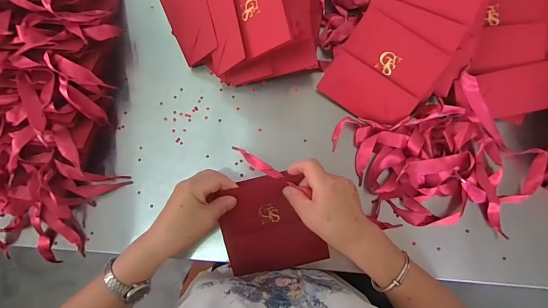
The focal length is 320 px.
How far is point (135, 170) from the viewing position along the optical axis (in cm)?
50.7

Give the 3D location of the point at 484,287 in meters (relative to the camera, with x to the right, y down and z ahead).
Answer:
(0.749, 0.475, 1.137)

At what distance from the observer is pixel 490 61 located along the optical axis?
47.8 cm

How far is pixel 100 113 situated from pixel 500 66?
0.608m

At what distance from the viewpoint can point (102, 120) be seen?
497 mm

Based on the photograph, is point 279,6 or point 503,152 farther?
point 503,152

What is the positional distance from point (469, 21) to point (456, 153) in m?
0.188

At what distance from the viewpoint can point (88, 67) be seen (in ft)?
1.541

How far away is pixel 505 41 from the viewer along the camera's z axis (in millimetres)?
469

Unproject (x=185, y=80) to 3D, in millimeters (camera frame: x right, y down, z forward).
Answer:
(-149, -123, 535)

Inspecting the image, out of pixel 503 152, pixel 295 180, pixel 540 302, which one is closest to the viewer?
pixel 295 180

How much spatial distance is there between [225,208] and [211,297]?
0.121 metres

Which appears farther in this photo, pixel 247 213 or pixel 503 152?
pixel 503 152

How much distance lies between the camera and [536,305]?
1127 millimetres

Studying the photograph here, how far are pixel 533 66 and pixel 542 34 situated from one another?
0.046 m

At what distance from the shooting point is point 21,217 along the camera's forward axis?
1.555 feet

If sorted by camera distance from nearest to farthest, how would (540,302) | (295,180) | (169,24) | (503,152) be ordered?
(295,180)
(503,152)
(169,24)
(540,302)

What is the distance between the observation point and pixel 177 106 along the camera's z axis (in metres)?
0.526

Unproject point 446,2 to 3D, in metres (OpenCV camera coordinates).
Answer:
(0.251, -0.221, 0.465)

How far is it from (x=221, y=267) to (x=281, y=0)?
0.403 m

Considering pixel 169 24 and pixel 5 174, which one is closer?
pixel 5 174

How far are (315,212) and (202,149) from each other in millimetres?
219

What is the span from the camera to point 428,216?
1.545ft
